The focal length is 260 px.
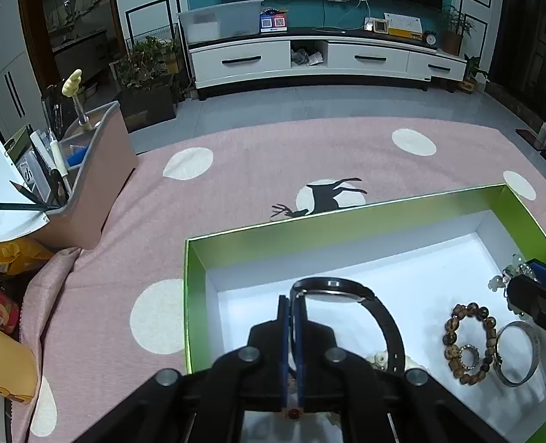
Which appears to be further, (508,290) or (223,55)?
(223,55)

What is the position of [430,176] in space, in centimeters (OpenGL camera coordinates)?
(20.1, 6.0, -29.0)

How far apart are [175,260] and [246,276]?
0.270 ft

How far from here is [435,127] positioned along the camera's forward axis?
0.374 m

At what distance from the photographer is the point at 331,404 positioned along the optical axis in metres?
0.061

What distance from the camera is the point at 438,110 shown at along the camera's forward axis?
1408 millimetres

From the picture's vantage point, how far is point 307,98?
1473 mm

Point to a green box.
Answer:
[521, 208]

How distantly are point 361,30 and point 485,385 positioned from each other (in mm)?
2065

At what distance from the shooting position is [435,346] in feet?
0.520

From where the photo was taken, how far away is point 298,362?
75 millimetres

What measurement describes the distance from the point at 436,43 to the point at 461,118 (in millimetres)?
770

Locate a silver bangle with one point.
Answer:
(519, 353)

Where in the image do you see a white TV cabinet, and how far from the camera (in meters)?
(324, 60), 1.477 meters

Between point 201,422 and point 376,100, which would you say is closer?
point 201,422

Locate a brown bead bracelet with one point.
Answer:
(467, 343)

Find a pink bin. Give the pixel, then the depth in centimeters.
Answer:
[92, 178], 24.7 centimeters

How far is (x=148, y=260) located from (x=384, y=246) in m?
0.218

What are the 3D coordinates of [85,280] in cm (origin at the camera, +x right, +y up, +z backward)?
(-20.3, -5.9, -22.4)

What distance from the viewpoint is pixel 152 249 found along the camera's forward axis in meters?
0.245

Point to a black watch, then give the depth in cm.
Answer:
(379, 319), 11.3 cm

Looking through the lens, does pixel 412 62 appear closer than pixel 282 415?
No

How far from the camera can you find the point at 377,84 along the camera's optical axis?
1608 mm
